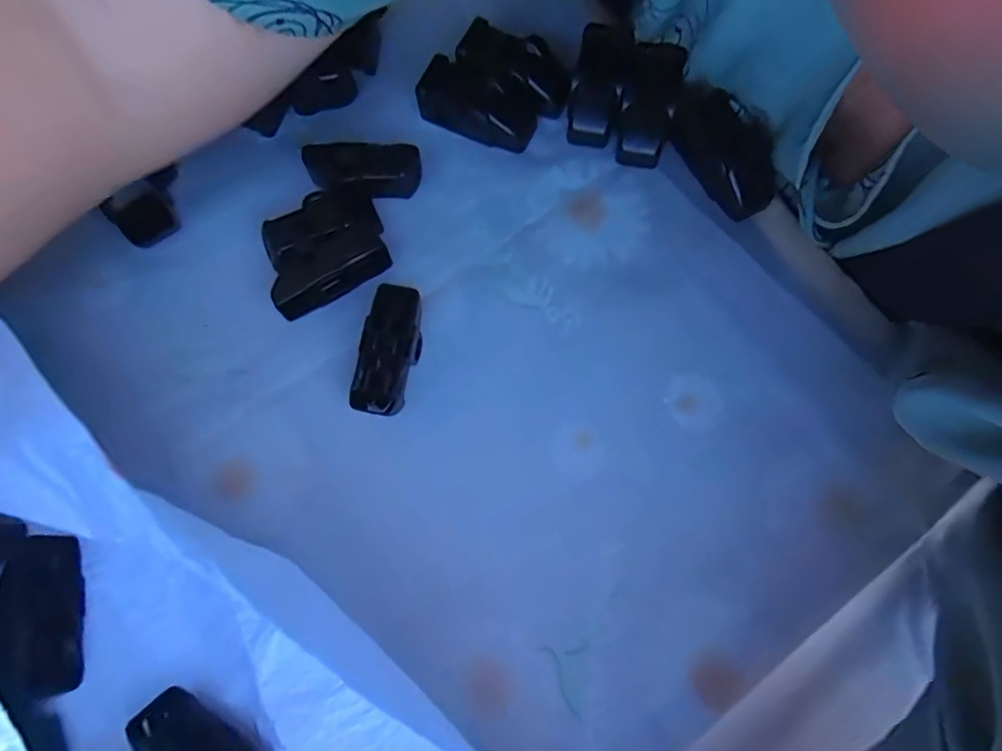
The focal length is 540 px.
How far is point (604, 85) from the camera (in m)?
0.23
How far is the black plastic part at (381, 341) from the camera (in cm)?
20.2
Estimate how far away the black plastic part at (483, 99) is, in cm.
23.4
